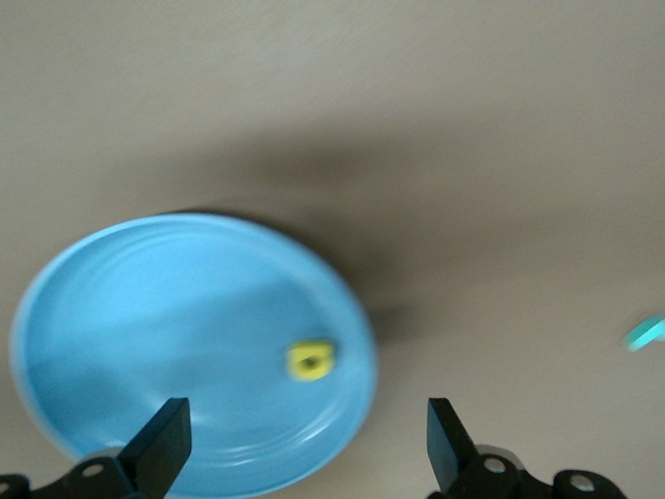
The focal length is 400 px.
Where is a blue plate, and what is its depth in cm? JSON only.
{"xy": [95, 313], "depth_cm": 23.1}
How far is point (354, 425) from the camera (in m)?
0.250
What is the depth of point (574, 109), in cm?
21.4
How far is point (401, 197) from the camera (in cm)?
22.5
